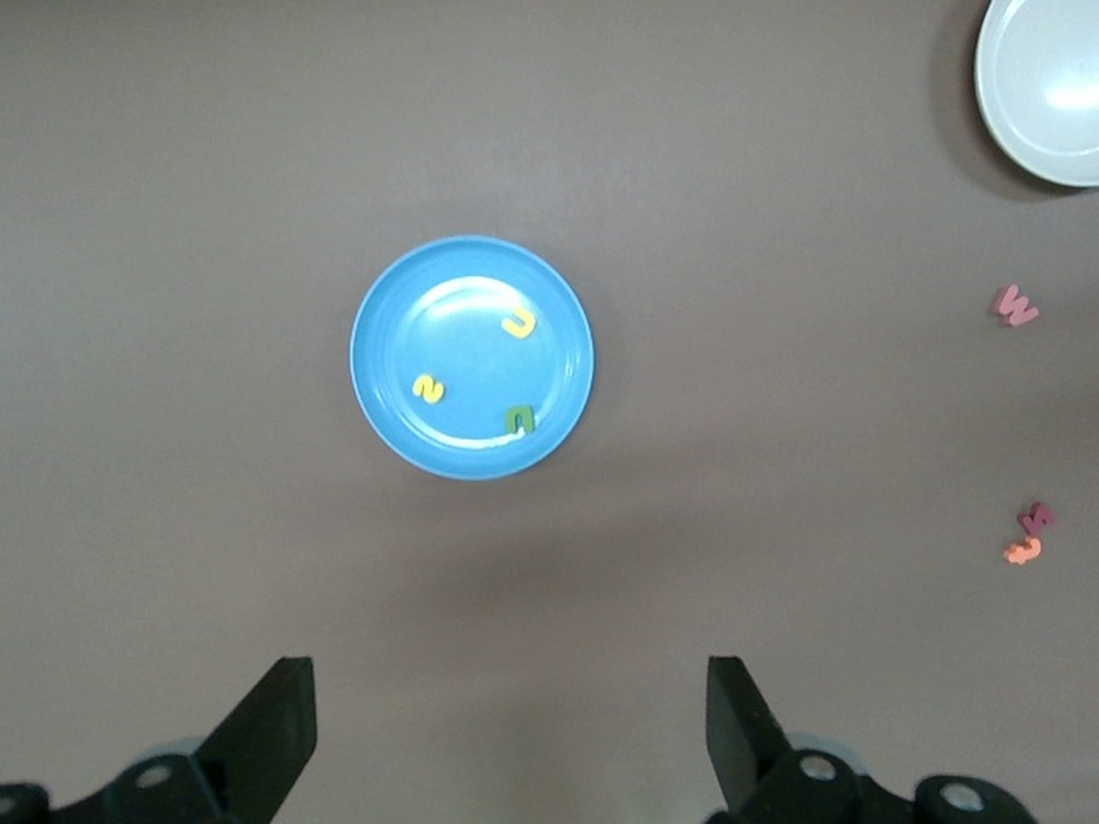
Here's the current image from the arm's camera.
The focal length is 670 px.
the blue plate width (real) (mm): 199
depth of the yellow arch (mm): 552
